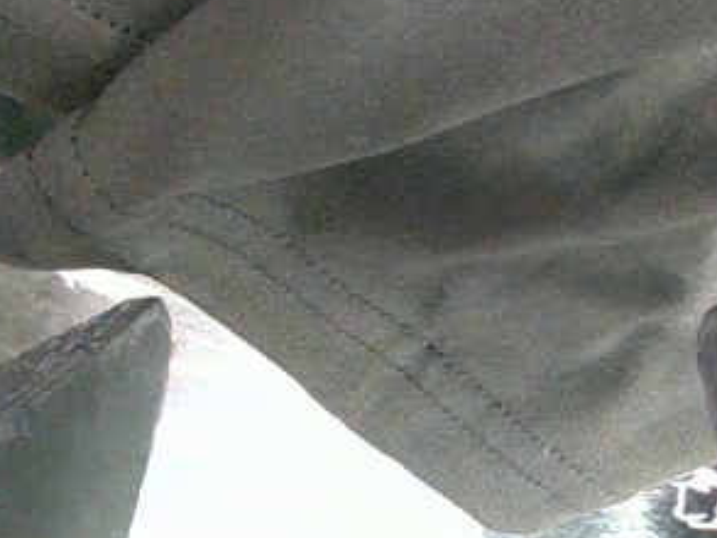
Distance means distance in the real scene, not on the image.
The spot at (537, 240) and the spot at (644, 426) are 0.051 m apart.
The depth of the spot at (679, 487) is 0.222 m.
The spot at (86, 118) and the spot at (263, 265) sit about 0.035 m from each other.
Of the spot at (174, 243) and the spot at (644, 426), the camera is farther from the spot at (644, 426).
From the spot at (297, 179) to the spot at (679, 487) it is 0.138 m.
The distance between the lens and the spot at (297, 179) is 0.134 m.
